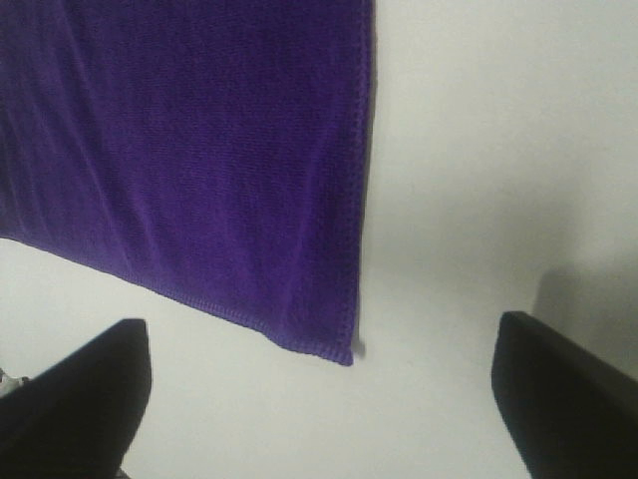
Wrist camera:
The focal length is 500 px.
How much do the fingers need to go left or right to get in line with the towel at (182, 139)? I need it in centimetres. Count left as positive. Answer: 5.6
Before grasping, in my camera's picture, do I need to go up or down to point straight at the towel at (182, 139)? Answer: up
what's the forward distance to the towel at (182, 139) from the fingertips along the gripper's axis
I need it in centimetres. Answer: 11.0
